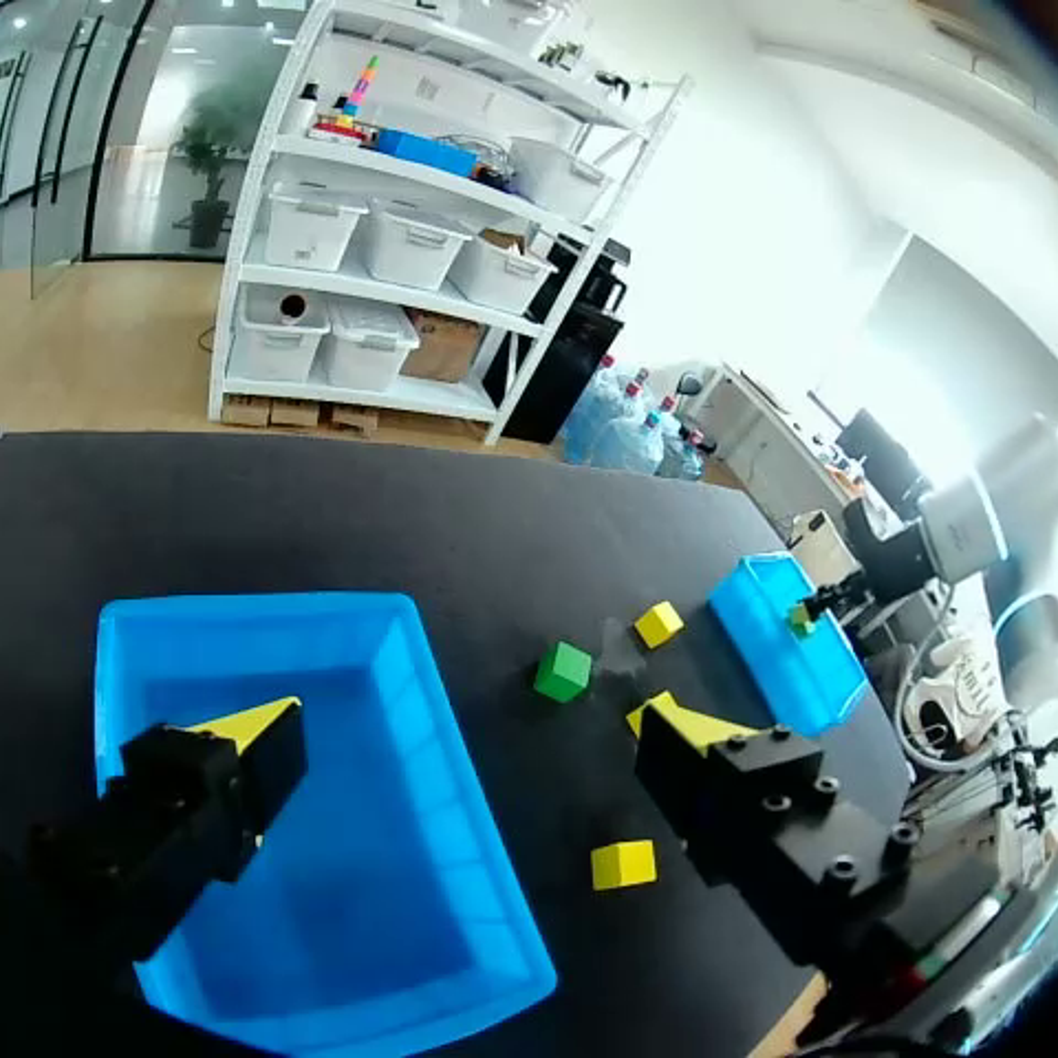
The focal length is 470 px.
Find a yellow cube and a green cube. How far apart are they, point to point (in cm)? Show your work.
Yellow cube: at (629, 860), depth ≈ 22.9 cm
Green cube: at (565, 671), depth ≈ 31.7 cm
Offset across the image ≈ 11.4 cm
Depth offset = 31.7 - 22.9 = 8.8 cm
Distance = √(offset across the image² + depth offset²) = √(11.4² + 8.8²) = 14.4 cm
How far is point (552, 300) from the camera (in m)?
1.526
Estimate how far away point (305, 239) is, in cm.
105.8
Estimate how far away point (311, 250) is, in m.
1.093
